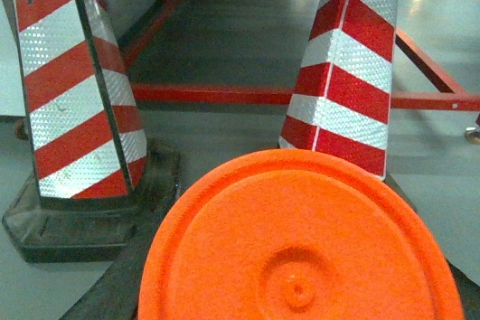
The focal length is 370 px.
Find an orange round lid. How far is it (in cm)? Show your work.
Pixel: (288, 237)
Edges: (155, 238), (433, 238)
Apparent size = 433 − 155 = 278 px
Real size ≈ 4.9 cm
Distance = focal length × real size ÷ apparent size = 370 × 4.9 ÷ 278 = 6.5 cm
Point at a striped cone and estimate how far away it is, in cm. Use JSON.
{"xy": [339, 109], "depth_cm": 72.4}
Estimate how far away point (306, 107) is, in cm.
77.6
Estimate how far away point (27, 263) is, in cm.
75.0
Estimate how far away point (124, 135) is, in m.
0.743
